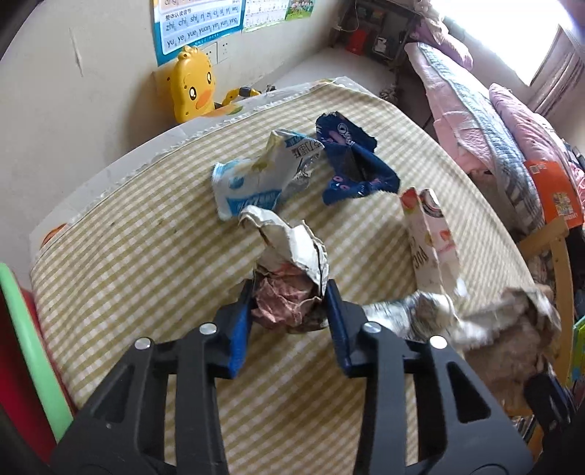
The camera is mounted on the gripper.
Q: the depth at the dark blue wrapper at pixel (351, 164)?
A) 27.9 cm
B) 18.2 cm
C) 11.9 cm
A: B) 18.2 cm
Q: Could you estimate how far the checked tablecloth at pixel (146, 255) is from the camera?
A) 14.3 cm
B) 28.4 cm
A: A) 14.3 cm
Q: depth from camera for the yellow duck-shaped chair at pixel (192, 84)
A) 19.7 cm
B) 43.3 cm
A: B) 43.3 cm
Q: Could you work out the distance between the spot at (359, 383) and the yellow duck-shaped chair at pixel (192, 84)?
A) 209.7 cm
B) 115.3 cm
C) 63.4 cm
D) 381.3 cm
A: C) 63.4 cm
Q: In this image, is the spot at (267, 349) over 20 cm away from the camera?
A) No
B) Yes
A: A) No
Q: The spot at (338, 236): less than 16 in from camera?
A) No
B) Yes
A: B) Yes
